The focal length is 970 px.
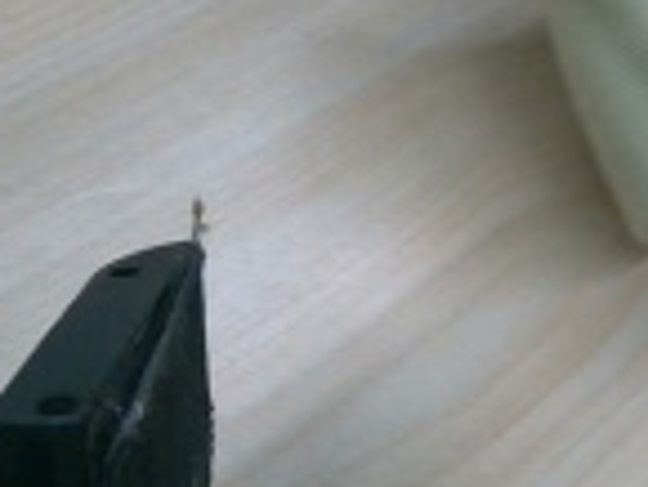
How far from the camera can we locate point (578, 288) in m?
0.159

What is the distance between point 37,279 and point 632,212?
0.297 ft

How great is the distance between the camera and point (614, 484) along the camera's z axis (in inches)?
5.64

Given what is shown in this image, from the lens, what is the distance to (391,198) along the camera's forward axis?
161 mm

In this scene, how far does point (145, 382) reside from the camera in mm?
77

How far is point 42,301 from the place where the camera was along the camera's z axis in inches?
5.60

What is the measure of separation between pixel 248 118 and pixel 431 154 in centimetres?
3.2

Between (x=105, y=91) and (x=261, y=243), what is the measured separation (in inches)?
1.46

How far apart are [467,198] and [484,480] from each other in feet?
0.159

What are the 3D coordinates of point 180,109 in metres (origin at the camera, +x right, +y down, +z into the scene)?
(-0.023, -0.022, 0.163)

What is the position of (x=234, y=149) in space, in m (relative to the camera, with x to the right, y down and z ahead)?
(-0.014, -0.015, 0.161)

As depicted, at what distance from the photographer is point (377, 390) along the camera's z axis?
0.473 feet

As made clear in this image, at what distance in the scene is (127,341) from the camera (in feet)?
0.257

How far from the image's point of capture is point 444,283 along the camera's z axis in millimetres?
155

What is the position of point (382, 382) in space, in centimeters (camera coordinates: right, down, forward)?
(0.9, 2.1, 14.5)

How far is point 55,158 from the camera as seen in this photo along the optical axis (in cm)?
15.4

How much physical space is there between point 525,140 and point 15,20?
9.0 centimetres

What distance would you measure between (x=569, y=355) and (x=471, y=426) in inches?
0.85
